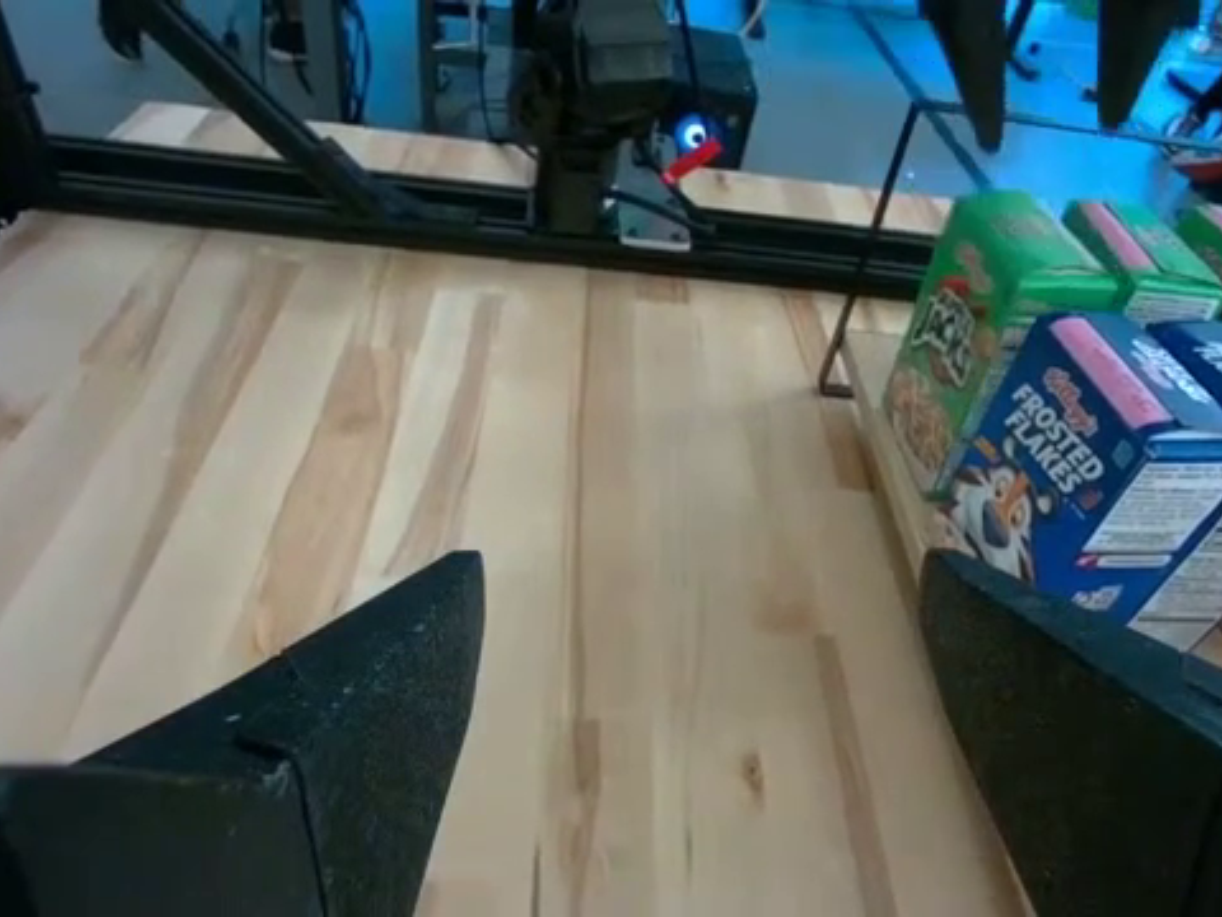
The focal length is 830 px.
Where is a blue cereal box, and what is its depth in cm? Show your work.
Position in the image: (1111, 454)
Edge pixels: (988, 405), (1203, 522)
Span in pixels = sqrt((1203 - 988)^2 + (522 - 405)^2) = 245 px
Physical span ≈ 8.2 cm
Distance = focal length * physical span / span in pixels = 830 * 8.2 / 245 = 27.8 cm
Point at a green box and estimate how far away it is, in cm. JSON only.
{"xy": [1172, 291], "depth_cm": 32.6}
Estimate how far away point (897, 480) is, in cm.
40.1
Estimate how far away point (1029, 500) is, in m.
0.30
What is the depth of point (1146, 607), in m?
0.30
